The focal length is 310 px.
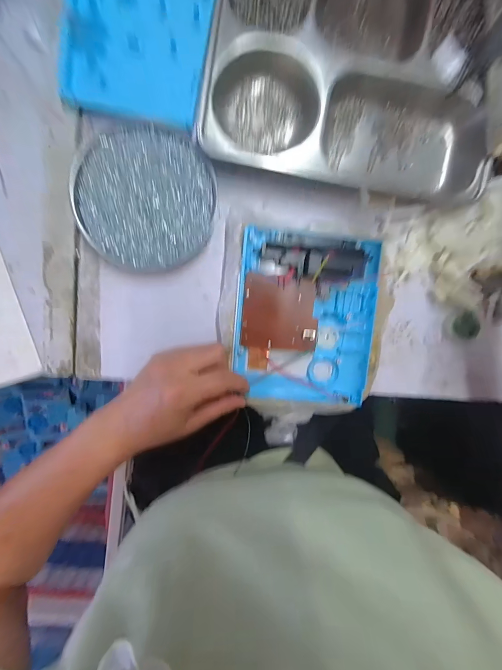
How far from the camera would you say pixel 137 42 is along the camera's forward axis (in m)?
0.287

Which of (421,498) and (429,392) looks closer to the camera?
(429,392)

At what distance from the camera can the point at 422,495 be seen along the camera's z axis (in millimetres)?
774

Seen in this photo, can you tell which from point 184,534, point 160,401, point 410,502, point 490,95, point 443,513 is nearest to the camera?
point 184,534

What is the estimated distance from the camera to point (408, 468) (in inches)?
36.79

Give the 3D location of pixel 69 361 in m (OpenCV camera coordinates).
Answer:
(-0.194, 0.029, 0.325)

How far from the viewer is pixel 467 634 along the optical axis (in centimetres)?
16.2

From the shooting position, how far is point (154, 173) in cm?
30.2

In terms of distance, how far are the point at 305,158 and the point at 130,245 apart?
0.643 feet

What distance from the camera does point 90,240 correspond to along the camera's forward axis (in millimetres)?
298

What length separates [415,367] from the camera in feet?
1.158

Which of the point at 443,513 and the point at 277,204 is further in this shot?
the point at 443,513

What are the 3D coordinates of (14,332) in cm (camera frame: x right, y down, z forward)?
(-24.5, -0.3, 31.7)

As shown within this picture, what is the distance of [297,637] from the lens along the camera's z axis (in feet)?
0.549

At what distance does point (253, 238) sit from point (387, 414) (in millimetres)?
973

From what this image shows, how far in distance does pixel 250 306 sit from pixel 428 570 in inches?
9.21

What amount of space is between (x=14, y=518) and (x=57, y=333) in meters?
0.173

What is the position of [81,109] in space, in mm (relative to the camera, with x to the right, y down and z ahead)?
(-165, -220, 298)

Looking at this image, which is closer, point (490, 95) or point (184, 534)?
point (184, 534)

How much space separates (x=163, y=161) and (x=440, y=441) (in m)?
1.011

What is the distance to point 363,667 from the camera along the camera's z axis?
154mm

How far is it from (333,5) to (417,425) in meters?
1.015

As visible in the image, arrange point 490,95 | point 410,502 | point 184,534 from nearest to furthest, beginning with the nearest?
point 184,534 → point 490,95 → point 410,502
